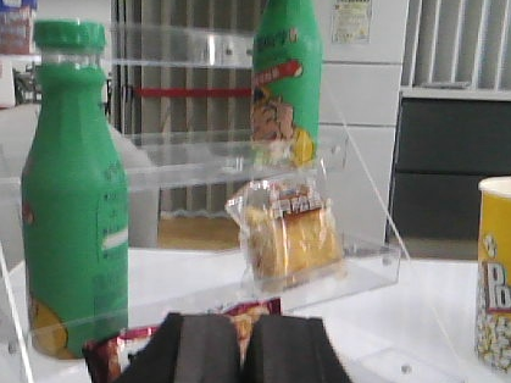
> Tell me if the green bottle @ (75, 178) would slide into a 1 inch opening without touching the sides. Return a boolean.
false
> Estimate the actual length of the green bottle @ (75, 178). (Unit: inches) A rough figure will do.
8 inches
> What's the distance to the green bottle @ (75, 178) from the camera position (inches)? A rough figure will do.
14 inches
